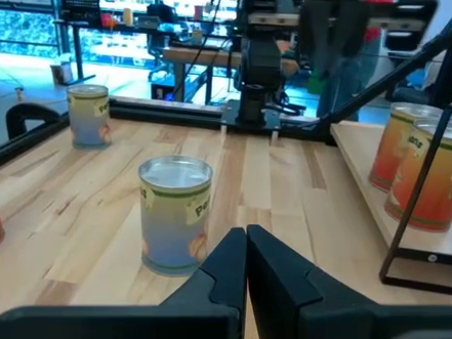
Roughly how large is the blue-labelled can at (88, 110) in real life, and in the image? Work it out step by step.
Actual size ≈ 10.4 cm
Opposite edges: (87, 85), (90, 149)
Apparent size = sqrt((90 - 87)^2 + (149 - 85)^2) = 64 px
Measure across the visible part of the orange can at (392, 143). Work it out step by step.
Actual size ≈ 10.6 cm
Opposite edges: (369, 177), (420, 104)
Apparent size = sqrt((420 - 369)^2 + (177 - 104)^2) = 89 px
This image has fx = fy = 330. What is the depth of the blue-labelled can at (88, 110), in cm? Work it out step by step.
Depth = focal length * actual size / apparent size = 330 * 10.4 / 64 = 53.6 cm
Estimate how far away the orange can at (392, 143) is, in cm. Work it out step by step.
Depth = focal length * actual size / apparent size = 330 * 10.6 / 89 = 39.3 cm
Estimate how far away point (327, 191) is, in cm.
50.0
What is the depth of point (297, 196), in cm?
48.0
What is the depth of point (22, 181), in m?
0.456
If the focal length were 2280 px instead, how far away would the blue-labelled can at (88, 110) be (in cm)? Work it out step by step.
Depth = focal length * actual size / apparent size = 2280 * 10.4 / 64 = 370.5 cm
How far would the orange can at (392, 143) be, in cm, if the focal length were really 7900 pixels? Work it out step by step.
Depth = focal length * actual size / apparent size = 7900 * 10.6 / 89 = 940.9 cm
